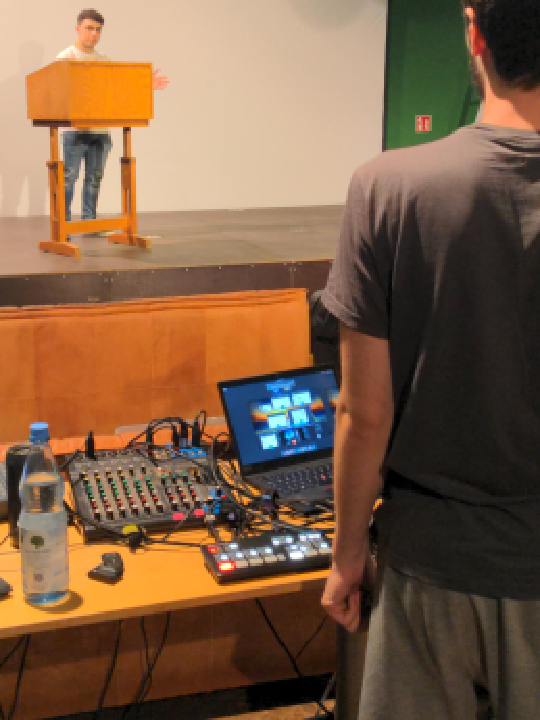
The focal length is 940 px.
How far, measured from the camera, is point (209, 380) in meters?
2.97

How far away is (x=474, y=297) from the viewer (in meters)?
1.12

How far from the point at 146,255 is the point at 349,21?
178 inches

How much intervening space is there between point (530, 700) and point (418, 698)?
137 millimetres

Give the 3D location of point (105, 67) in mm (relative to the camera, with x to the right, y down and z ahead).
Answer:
(-846, -1500, 4727)

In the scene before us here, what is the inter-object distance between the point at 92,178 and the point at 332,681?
4.25m

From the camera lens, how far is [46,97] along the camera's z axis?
16.6 ft

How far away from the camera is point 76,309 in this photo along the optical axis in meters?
2.81

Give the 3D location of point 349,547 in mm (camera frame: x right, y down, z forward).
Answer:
(108, 257, 1326)

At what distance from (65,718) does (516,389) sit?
1.70 meters

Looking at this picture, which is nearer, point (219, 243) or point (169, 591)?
point (169, 591)

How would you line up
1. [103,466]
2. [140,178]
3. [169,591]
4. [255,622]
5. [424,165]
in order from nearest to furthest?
1. [424,165]
2. [169,591]
3. [103,466]
4. [255,622]
5. [140,178]

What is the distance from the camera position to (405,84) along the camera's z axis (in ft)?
29.0

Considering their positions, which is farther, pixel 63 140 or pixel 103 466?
pixel 63 140

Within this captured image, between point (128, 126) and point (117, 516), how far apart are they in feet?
11.7

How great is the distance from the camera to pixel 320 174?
8.63 m

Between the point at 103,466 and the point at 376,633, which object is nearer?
the point at 376,633

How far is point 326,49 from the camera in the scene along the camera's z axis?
8.43 metres

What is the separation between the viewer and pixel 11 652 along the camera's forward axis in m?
2.23

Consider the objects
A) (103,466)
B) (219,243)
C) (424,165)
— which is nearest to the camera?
(424,165)

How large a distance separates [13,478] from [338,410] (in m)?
0.79

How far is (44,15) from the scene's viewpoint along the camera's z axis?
740 cm

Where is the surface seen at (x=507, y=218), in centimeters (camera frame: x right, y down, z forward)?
(27, -16, 109)
